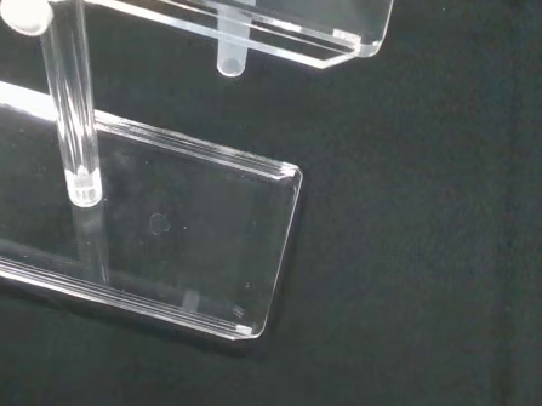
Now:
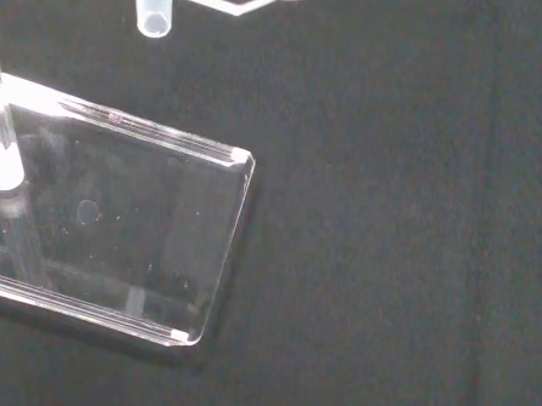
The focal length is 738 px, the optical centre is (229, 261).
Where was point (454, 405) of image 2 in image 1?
[488, 386]
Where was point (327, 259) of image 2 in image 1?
[370, 260]
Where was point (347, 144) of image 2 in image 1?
[383, 156]
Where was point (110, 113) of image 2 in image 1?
[173, 136]
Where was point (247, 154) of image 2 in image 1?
[295, 168]
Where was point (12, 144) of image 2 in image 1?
[96, 166]
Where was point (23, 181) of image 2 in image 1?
[102, 198]
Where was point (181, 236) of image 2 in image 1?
[239, 243]
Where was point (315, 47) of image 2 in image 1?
[350, 69]
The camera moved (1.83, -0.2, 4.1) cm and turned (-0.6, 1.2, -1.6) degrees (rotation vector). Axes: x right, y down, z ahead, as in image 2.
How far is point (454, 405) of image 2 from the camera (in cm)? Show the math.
Match in image 1: (488, 386)
Lens distortion: small
Without the rotation = (488, 386) rotated by (0.6, -1.2, 1.6) degrees = (467, 384)
Disparity in y = 384 - 405 = -21 px
Pixels from centre = 384 - 261 = 123 px
Depth = (focal length · move down - pixels from centre · move ahead) / disparity = (738 · (-0.2) - 123 · 4.1) / (-21) = (-147.6 - 504.3) / (-21) = -651.9 / (-21) = 31.0 cm
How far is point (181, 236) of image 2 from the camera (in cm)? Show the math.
Match in image 1: (239, 243)
Lens distortion: small
Without the rotation = (239, 243) rotated by (0.6, -1.2, 1.6) degrees = (224, 235)
Disparity in x = 224 - 181 = 43 px
Pixels from centre = 224 - 229 = -5 px
Depth = (focal length · move right - pixels from centre · move ahead) / disparity = (738 · 1.83 - (-5) · 4.1) / 43 = (1350.54 - (-20.5)) / 43 = 1371.04 / 43 = 31.9 cm
